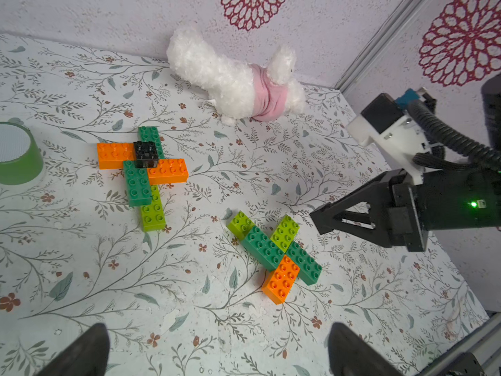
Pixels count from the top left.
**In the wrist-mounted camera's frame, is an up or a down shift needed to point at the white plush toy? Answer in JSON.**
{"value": "up"}

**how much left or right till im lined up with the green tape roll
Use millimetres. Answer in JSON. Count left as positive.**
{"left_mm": 252}

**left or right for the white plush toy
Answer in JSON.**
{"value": "right"}

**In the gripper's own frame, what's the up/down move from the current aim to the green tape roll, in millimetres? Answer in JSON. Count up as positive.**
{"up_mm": 16}

